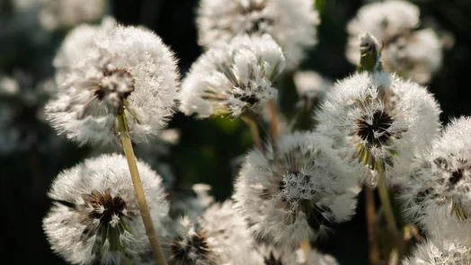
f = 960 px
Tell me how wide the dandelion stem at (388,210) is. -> Approx. 3 millimetres.
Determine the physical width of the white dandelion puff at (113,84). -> Approx. 44 millimetres.
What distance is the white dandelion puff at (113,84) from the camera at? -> Approx. 287 millimetres.
